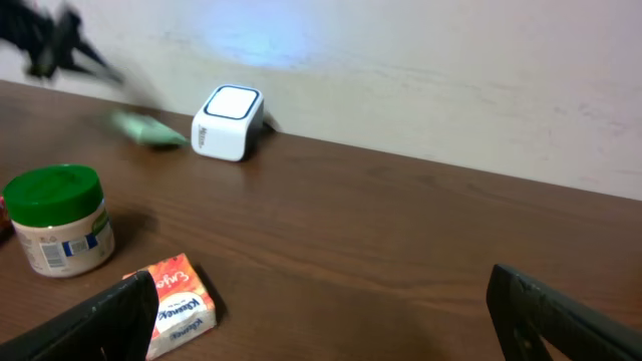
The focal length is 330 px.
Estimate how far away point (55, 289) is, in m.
0.28
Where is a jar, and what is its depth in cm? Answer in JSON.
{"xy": [54, 201], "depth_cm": 25.0}
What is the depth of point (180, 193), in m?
0.42
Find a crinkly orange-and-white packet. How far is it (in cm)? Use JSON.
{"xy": [186, 319], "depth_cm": 23.5}
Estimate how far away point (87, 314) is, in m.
0.07
